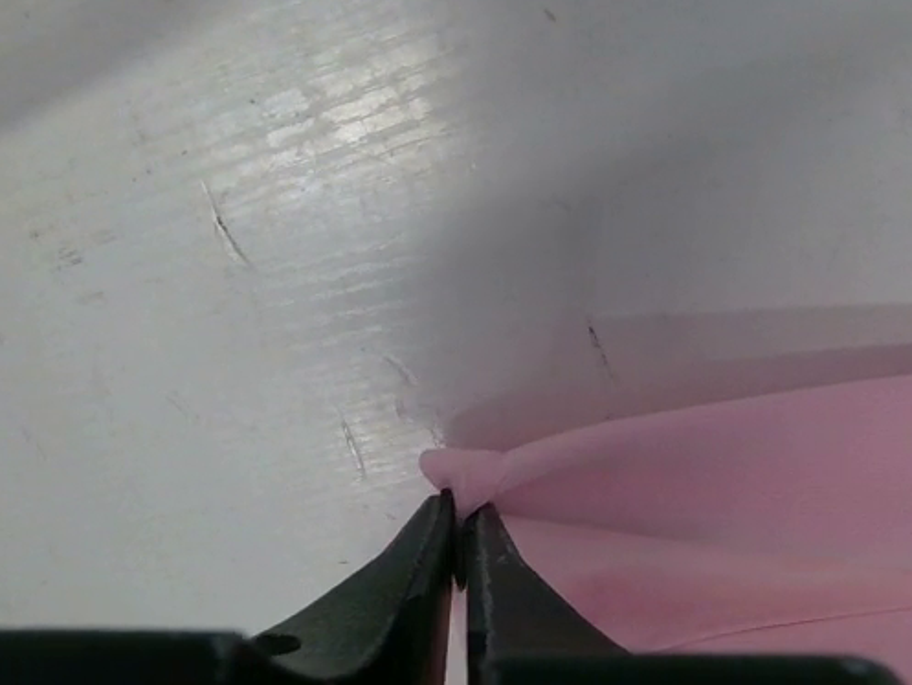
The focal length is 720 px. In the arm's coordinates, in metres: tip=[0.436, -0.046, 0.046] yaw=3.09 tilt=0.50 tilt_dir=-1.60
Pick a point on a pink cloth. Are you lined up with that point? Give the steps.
Pink cloth: pixel (889, 520)
Spot straight below the gripper: (468, 454)
Offset right in the image: about 0.103 m
Offset up in the image: about -0.012 m
Image right, in the arm's axes = (cos(yaw), sin(yaw)) = (cos(3.09), sin(3.09)) = (-0.999, 0.052)
Image up, in the arm's axes = (-sin(yaw), cos(yaw)) = (-0.052, -0.999)
Move = offset right * image right + offset up * image up = 0.103 * (-0.999, 0.052) + (-0.012) * (-0.052, -0.999) = (-0.102, 0.017) m
Goal = tip + move = (0.436, -0.046) + (-0.102, 0.017) = (0.334, -0.029) m
Length of the move = sqrt((-0.102)^2 + 0.017^2) = 0.103 m
Lined up (within 0.02 m)? 0.103 >= 0.02, so no
